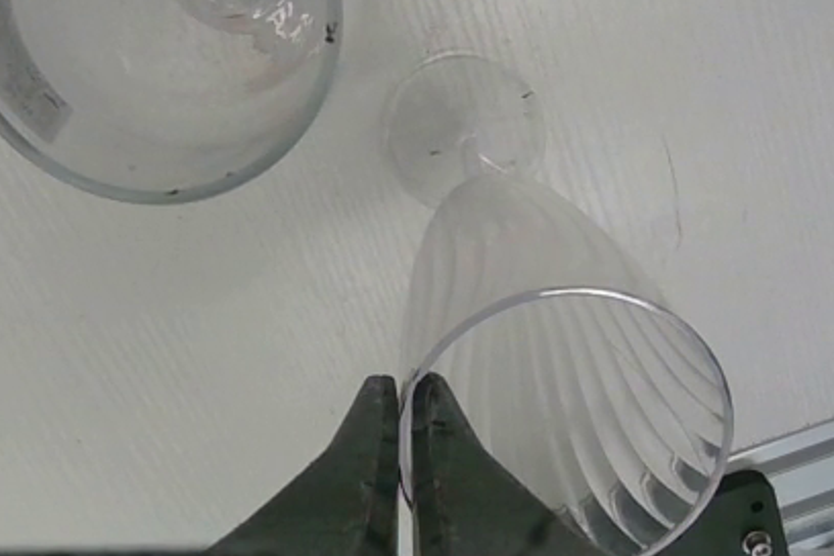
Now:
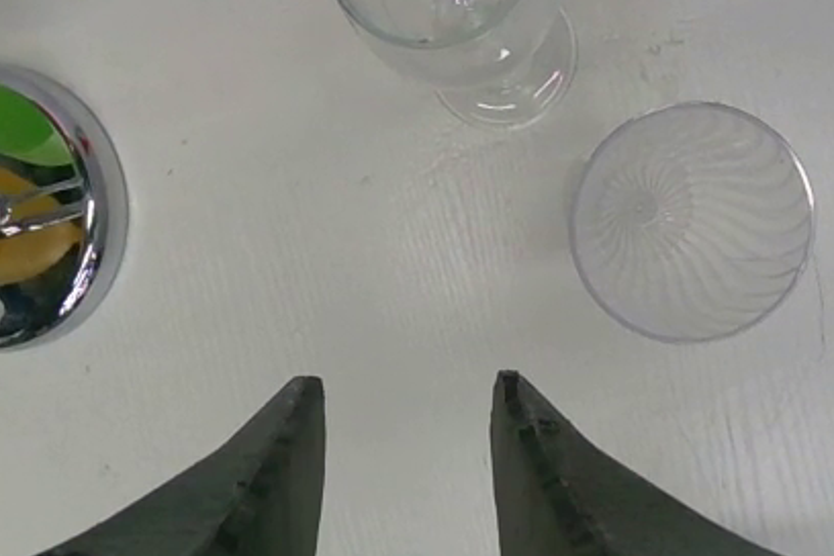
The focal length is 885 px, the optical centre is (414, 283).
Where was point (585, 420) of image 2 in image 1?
[437, 351]
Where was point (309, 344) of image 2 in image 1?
[101, 327]
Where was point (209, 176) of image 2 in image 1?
out of view
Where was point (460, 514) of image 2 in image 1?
hidden
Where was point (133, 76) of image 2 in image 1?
out of view
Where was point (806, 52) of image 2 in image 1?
out of view
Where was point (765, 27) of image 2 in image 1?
out of view
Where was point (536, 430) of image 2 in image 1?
on the gripper
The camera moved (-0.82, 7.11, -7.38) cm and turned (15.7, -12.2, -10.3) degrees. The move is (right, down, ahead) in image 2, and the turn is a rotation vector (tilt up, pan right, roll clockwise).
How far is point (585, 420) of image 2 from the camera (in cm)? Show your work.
In image 1: (437, 351)
Lens distortion: small
With the camera's turn undone = (437, 351) rotated by (-15.7, 12.2, 10.3) degrees = (600, 633)
Disparity in y = 633 - 420 = 213 px
Pixels from centre = 633 - 283 = 350 px
Depth = (focal length × move down - pixels from centre × move ahead) / disparity = (885 × 7.11 - 350 × (-7.38)) / 213 = (6292.35 - (-2583)) / 213 = 8875.35 / 213 = 41.7 cm
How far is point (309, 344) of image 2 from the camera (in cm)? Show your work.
In image 1: (101, 327)
Lens distortion: small
With the camera's turn undone = (101, 327) rotated by (-15.7, 12.2, 10.3) degrees = (268, 529)
Disparity in y = 529 - 344 = 185 px
Pixels from centre = 529 - 283 = 246 px
Depth = (focal length × move down - pixels from centre × move ahead) / disparity = (885 × 7.11 - 246 × (-7.38)) / 185 = (6292.35 - (-1815.48)) / 185 = 8107.83 / 185 = 43.8 cm
